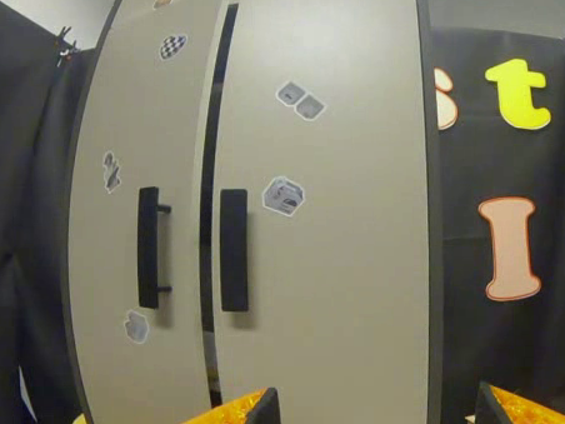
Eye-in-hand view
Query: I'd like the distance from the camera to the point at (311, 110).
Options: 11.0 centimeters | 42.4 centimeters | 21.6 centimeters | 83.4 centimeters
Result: 42.4 centimeters
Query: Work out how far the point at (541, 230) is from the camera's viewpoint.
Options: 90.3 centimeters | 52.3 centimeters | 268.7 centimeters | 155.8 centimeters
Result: 90.3 centimeters
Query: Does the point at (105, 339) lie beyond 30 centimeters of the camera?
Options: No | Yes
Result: Yes
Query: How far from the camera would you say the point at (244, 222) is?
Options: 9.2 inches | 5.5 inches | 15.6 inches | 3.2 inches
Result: 15.6 inches
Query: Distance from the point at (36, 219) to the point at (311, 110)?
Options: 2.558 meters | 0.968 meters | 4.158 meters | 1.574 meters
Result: 0.968 meters
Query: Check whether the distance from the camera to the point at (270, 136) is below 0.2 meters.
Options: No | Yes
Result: No
